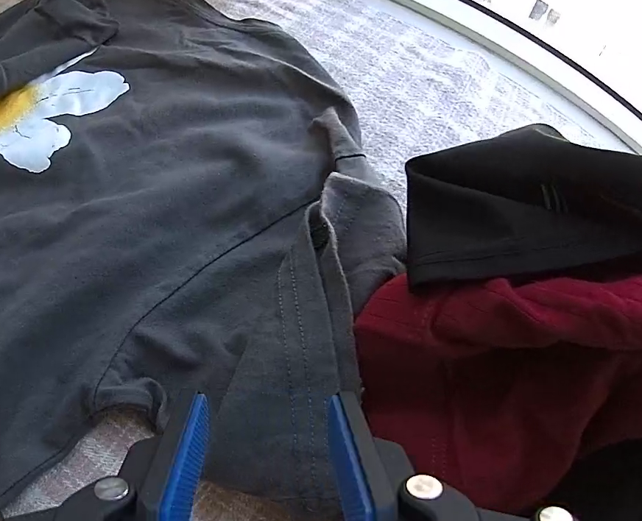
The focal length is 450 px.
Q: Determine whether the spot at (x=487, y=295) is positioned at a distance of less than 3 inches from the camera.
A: no
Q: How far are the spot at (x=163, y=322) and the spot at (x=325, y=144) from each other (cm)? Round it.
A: approx. 15 centimetres
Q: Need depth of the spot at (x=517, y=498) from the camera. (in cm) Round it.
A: approx. 13 centimetres
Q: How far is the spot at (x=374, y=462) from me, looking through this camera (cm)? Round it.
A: approx. 9 centimetres
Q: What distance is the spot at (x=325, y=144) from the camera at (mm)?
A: approx. 279 millimetres
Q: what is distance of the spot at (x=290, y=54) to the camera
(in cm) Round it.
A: approx. 32 centimetres
